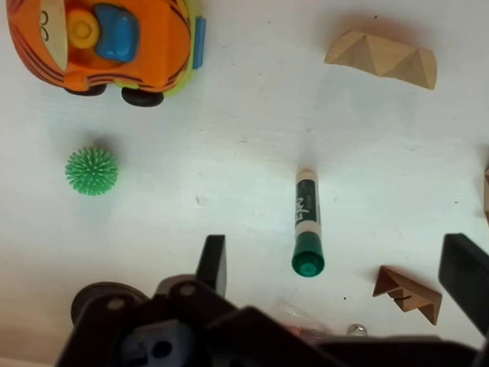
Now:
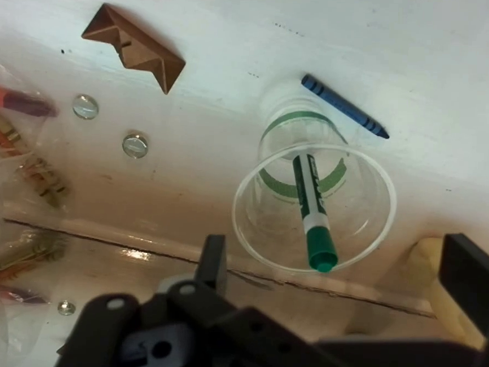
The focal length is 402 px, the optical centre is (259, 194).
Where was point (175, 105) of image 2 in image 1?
[430, 325]
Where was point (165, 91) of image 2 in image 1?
[434, 323]
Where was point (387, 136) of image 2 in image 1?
out of view
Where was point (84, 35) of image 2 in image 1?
[374, 295]
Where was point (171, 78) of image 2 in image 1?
[437, 312]
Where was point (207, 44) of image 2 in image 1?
hidden
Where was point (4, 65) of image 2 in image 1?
[298, 311]
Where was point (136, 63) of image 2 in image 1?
[412, 308]
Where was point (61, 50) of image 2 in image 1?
[344, 297]
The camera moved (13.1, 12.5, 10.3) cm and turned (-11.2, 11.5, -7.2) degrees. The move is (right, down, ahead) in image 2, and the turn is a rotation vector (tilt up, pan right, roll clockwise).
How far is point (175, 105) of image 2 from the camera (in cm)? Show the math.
In image 1: (430, 325)
Lens distortion: small
With the camera's turn undone = (430, 325) rotated by (11.2, -11.5, 7.2) degrees = (325, 251)
Disparity in x = 325 − 175 = 150 px
Pixels from centre = 325 − 259 = 66 px
Depth = (focal length × move right − pixels from centre × move ahead) / disparity = (402 × 13.1 − 66 × 10.3) / 150 = (5266.2 − 679.8) / 150 = 4586.4 / 150 = 30.6 cm
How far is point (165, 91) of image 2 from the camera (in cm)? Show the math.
In image 1: (434, 323)
Lens distortion: small
With the camera's turn undone = (434, 323) rotated by (11.2, -11.5, 7.2) degrees = (328, 249)
Disparity in x = 328 − 165 = 163 px
Pixels from centre = 328 − 259 = 69 px
Depth = (focal length × move right − pixels from centre × move ahead) / disparity = (402 × 13.1 − 69 × 10.3) / 163 = (5266.2 − 710.7) / 163 = 4555.5 / 163 = 27.9 cm
